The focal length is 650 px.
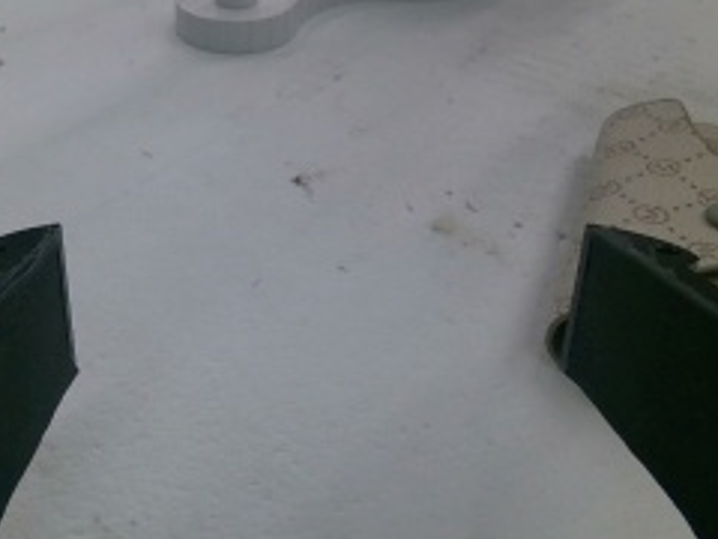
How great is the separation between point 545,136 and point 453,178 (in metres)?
0.05

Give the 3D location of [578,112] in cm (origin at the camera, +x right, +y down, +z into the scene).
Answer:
(8.8, -6.4, 28.0)

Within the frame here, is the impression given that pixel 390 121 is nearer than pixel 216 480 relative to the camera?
No

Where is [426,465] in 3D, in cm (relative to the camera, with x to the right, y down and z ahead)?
(1.5, 4.6, 15.7)

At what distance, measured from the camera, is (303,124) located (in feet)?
0.83

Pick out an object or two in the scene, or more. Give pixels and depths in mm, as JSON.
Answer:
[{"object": "pouch", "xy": [704, 202], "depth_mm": 191}]

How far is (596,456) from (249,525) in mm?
84

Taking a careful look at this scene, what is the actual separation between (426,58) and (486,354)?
0.17 metres

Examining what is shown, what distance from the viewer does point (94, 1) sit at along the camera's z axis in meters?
0.32

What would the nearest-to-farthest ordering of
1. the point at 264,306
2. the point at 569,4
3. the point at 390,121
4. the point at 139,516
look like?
the point at 139,516, the point at 264,306, the point at 390,121, the point at 569,4

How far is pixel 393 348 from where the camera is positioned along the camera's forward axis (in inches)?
7.09

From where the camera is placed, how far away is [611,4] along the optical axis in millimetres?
365

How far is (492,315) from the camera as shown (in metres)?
0.19

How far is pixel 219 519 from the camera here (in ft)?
0.46

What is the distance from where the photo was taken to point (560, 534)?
0.492ft

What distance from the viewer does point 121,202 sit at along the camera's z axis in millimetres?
210

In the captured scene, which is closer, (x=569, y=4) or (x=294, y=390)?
(x=294, y=390)

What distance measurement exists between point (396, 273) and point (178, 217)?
0.239 ft
